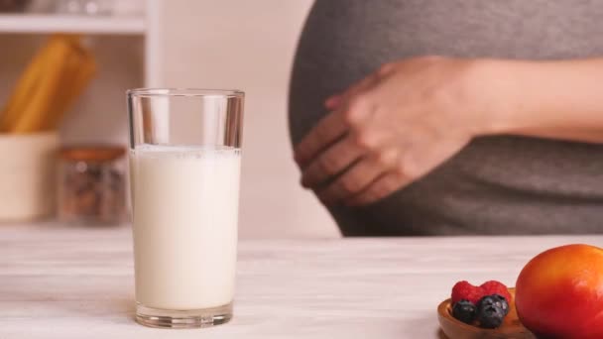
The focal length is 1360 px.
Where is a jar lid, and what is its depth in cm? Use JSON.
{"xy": [91, 153], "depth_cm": 168.6}
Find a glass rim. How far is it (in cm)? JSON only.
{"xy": [185, 92], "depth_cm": 79.1}
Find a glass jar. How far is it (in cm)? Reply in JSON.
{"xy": [91, 184], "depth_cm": 171.8}
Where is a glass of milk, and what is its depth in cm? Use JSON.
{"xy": [184, 203], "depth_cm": 79.0}
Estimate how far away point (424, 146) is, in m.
1.25
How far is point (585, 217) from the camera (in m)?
1.32
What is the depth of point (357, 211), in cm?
134.6
